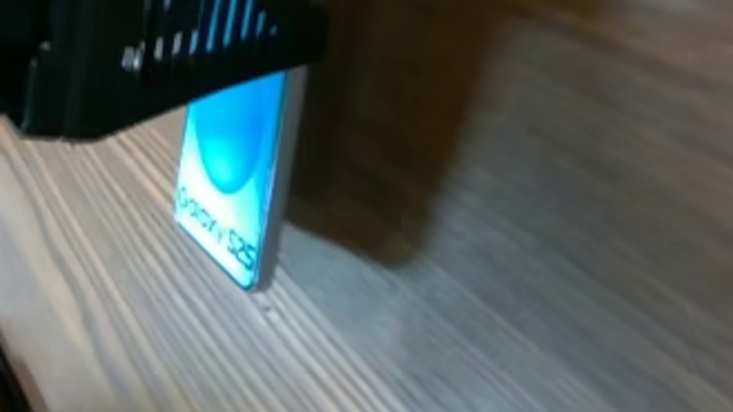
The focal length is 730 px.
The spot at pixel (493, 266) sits 21.4 cm from the camera.
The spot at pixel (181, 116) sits 32.7 cm from the camera.
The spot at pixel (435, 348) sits 22.8 cm from the camera.
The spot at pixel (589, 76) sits 19.4 cm from the camera.
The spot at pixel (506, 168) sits 21.1 cm from the camera.
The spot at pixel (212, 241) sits 24.6 cm from the camera.
